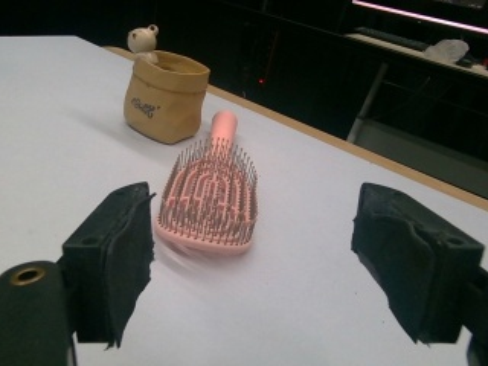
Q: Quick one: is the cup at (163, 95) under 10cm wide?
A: Yes
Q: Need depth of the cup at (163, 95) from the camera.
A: 32.3cm from the camera.
